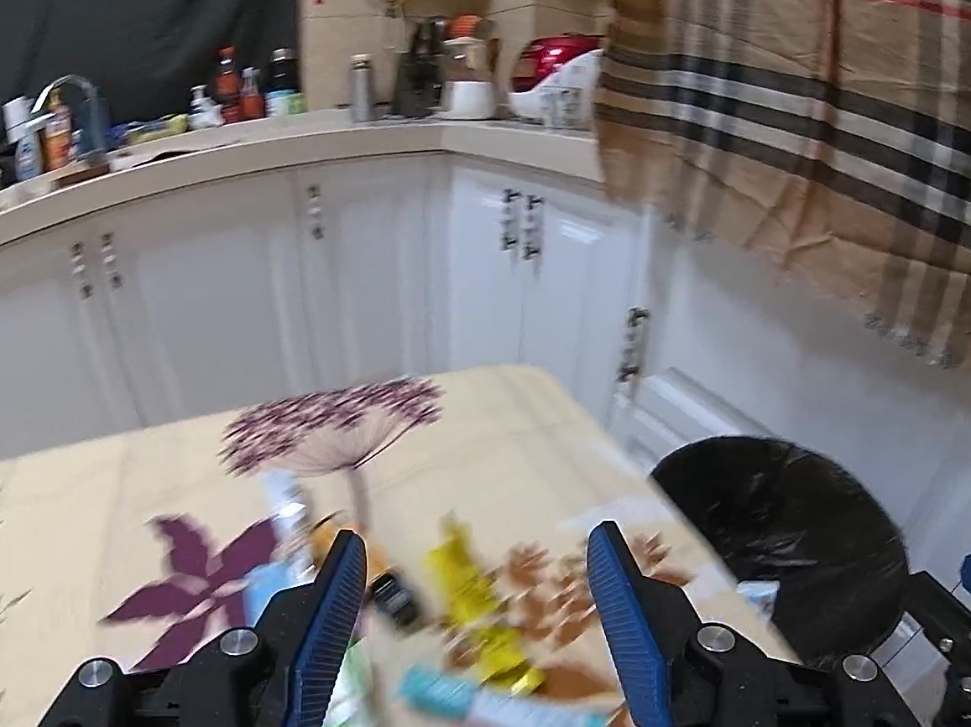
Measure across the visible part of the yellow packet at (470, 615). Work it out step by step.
Real size ≈ 2.7 cm
Edges: (449, 627), (500, 600)
Size in the image = √((500 - 449)² + (627 - 600)²) = 58 px
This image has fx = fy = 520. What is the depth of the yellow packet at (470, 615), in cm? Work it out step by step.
Distance from the camera = focal length × real size / size in the image = 520 × 2.7 / 58 = 24.2 cm
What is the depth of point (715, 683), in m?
0.066
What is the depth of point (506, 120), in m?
1.110
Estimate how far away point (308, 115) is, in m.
1.290
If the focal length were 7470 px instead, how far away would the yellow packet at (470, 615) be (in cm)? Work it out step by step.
Distance from the camera = focal length × real size / size in the image = 7470 × 2.7 / 58 = 347.7 cm
